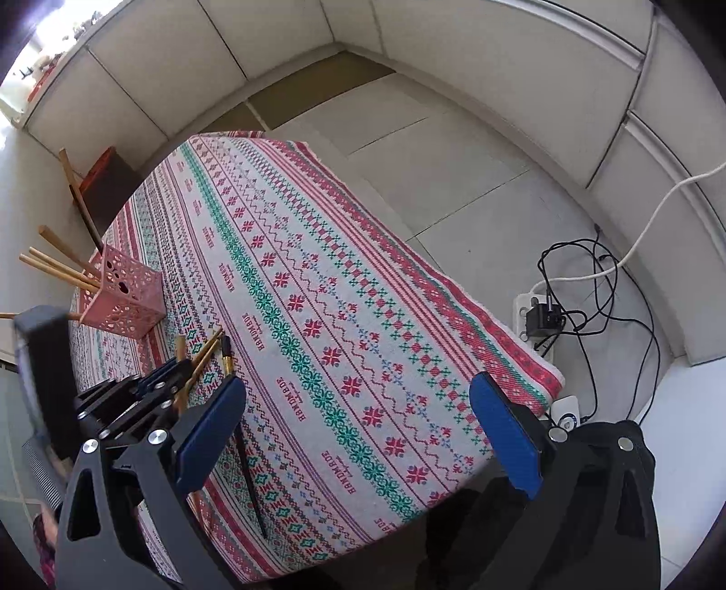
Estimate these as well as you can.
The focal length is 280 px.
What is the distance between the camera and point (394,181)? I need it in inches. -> Looks like 22.5 inches.
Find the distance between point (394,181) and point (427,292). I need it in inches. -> Around 17.2 inches, point to point.
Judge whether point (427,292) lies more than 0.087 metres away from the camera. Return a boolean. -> True
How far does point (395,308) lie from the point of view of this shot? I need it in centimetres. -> Point (395,308) sits about 21.4 centimetres away.
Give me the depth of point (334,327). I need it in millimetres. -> I'd say 223 millimetres.
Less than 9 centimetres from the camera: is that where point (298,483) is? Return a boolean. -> False
